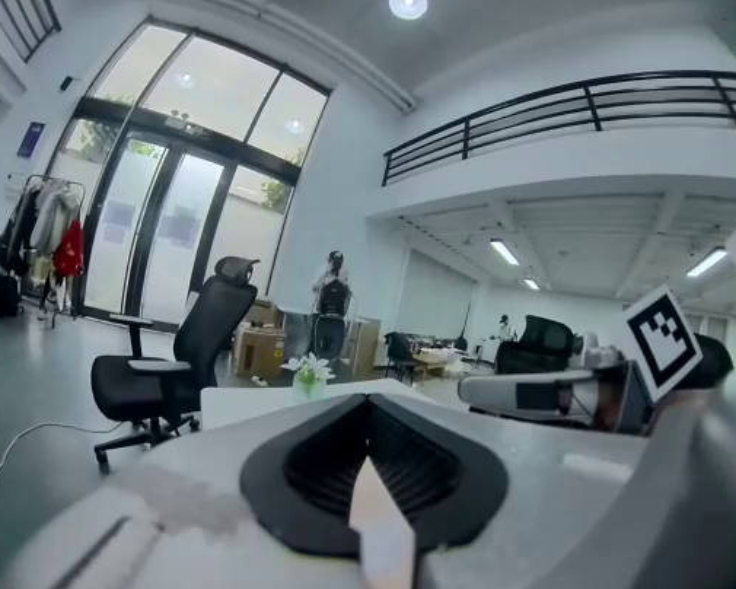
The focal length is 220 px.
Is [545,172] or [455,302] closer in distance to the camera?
[545,172]

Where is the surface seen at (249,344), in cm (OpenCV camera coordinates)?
(-117.0, 51.3, 200.2)

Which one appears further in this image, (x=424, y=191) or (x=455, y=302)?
(x=455, y=302)

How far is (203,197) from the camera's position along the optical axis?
89.03 inches

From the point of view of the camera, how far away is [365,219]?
342.3 centimetres

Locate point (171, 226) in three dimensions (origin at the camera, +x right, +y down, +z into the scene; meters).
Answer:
(-2.451, -0.820, 2.087)

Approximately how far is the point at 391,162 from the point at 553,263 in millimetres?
3787

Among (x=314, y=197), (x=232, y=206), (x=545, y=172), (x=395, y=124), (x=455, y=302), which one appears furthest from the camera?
(x=455, y=302)

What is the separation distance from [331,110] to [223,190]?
6.946ft

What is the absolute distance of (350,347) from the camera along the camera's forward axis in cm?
329.0

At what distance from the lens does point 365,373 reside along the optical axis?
3.47 m

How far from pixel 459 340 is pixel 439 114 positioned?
4.92 metres

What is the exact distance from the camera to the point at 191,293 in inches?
89.60

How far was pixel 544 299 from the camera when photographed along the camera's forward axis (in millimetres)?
4542

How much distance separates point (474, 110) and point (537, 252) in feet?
9.09

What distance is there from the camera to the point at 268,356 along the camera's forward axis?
212.0cm

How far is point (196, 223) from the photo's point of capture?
2.27m

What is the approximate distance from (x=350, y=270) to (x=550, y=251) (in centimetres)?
358.7

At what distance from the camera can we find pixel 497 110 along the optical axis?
1969mm

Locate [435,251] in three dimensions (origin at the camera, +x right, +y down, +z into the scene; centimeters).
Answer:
(143.2, -90.7, 451.6)

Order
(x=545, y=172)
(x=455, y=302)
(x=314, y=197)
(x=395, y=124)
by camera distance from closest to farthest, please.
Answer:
(x=545, y=172) < (x=314, y=197) < (x=395, y=124) < (x=455, y=302)

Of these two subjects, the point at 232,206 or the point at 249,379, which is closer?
the point at 249,379

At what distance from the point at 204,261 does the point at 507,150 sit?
3733 mm
